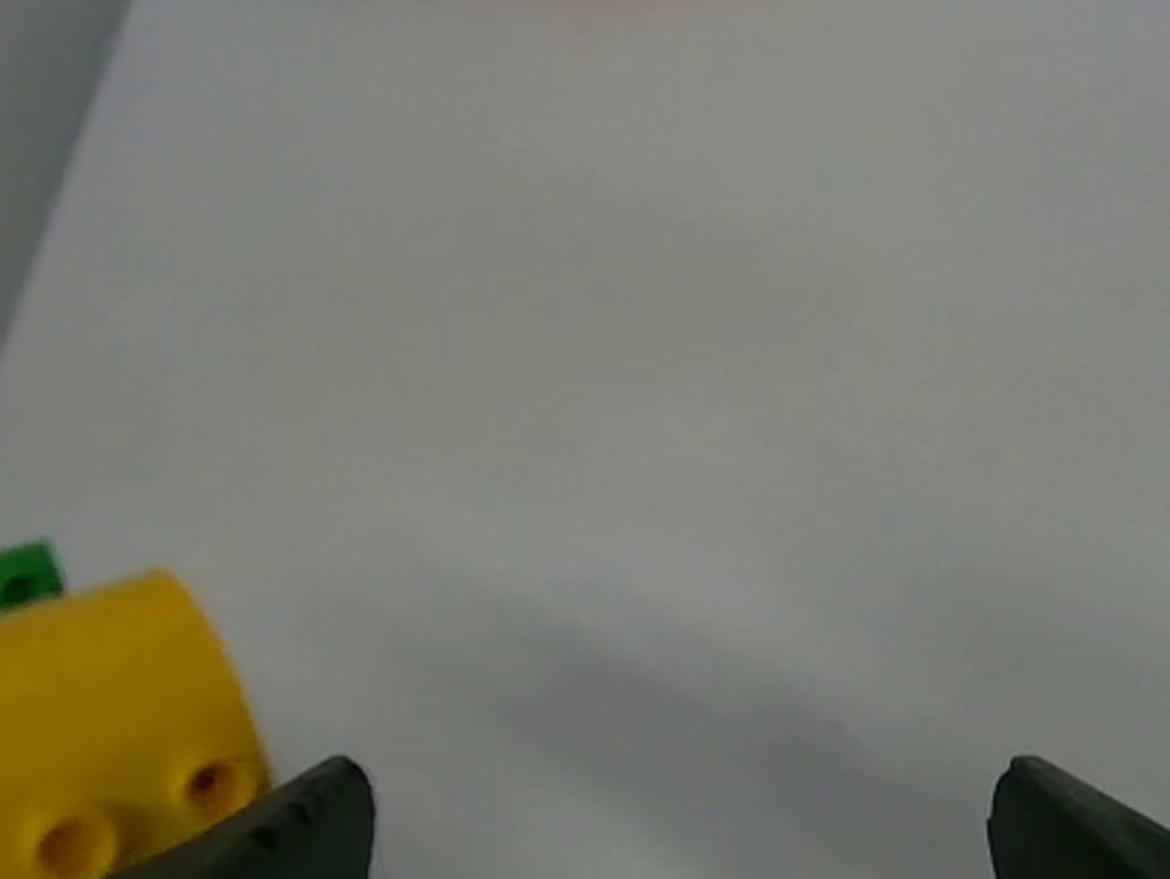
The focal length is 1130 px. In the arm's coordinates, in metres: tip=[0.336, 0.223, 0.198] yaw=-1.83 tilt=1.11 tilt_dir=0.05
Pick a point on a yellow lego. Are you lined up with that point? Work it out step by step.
Yellow lego: pixel (87, 723)
Where the gripper would land, going straight down: (1059, 801)
Offset right in the picture ≈ -0.058 m
Offset up in the picture ≈ 0.007 m
Picture right, in the arm's axes = (cos(yaw), sin(yaw)) = (cos(-1.83), sin(-1.83)) = (-0.256, -0.967)
Picture up, in the arm's axes = (-sin(yaw), cos(yaw)) = (0.967, -0.256)
Move = offset right · picture right + offset up · picture up = -0.058 · (-0.256, -0.967) + 0.007 · (0.967, -0.256) = (0.022, 0.054) m
Goal = tip + move = (0.336, 0.223) + (0.022, 0.054) = (0.358, 0.277) m
Distance to move = √(0.022² + 0.054²) = 0.058 m
Lined up (within 0.02 m)? 0.058 ≥ 0.02, so no
